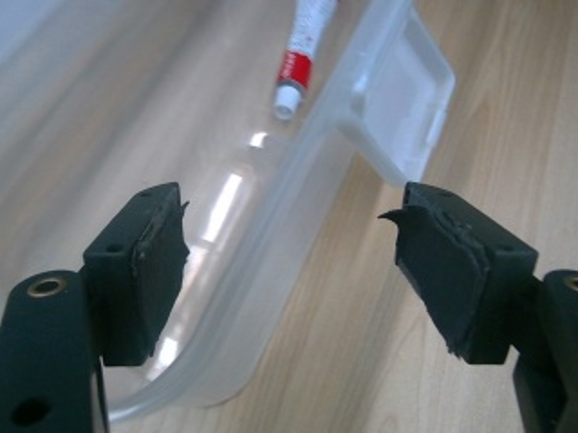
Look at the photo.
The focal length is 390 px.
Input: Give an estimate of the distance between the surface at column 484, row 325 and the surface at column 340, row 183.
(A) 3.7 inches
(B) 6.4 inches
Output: B
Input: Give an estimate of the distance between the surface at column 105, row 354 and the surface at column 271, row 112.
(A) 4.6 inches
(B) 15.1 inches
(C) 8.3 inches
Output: C
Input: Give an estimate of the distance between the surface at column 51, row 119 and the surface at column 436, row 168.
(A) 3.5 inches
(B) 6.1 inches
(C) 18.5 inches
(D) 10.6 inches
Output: D
